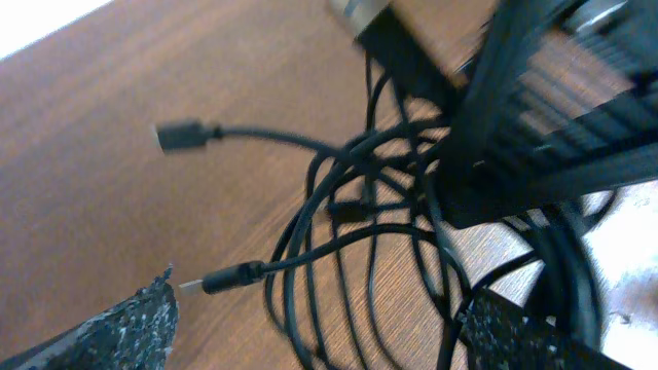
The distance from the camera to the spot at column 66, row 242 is 29.3 cm.
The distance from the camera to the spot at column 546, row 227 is 8.6 cm.
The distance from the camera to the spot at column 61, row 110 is 35.6 cm.
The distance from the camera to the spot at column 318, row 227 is 29.6 cm.
